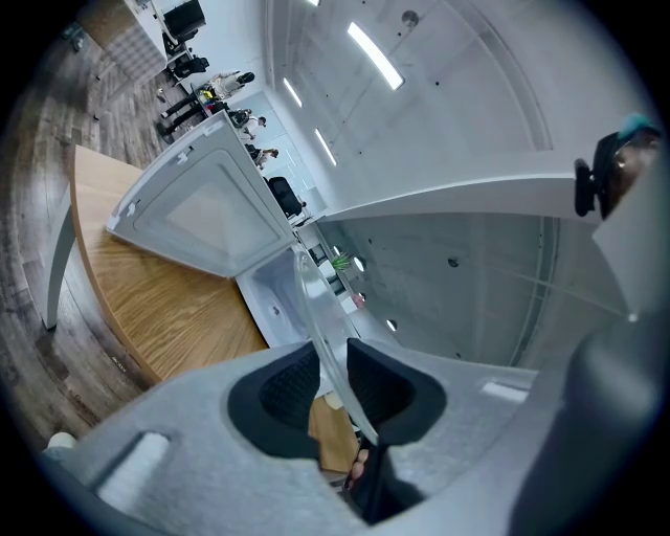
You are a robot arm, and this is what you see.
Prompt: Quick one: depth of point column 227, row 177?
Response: Approximately 196 millimeters.

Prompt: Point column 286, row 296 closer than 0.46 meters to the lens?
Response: No.

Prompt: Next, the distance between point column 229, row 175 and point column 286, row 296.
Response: Approximately 585 millimeters.

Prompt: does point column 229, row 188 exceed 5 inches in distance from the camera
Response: Yes.

